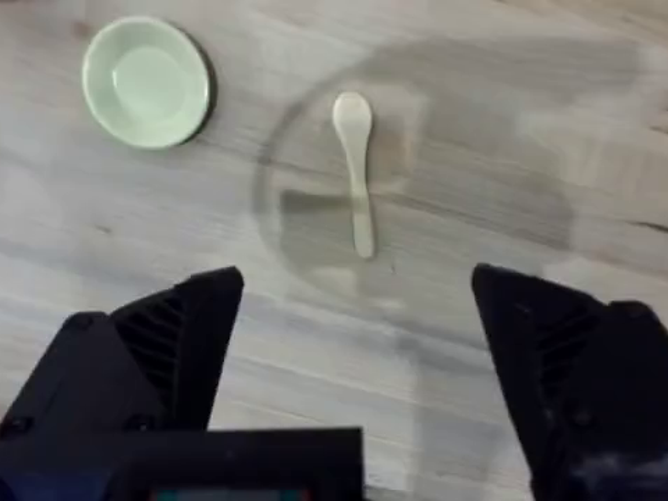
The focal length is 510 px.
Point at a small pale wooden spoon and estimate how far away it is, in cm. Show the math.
Pixel: (351, 113)
Edge pixels: (352, 92), (354, 242)
Apparent size = √((354 − 352)² + (242 − 92)²) = 150 px
True size ≈ 9.9 cm
Distance = focal length × true size / apparent size = 510 × 9.9 / 150 = 33.7 cm
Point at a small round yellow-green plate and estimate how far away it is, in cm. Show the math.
Pixel: (146, 70)
Edge pixels: (82, 82), (212, 82)
Apparent size = 212 − 82 = 130 px
True size ≈ 8.1 cm
Distance = focal length × true size / apparent size = 510 × 8.1 / 130 = 31.8 cm
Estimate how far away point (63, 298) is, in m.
0.371
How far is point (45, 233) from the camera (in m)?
0.357
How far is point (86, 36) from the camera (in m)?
0.320
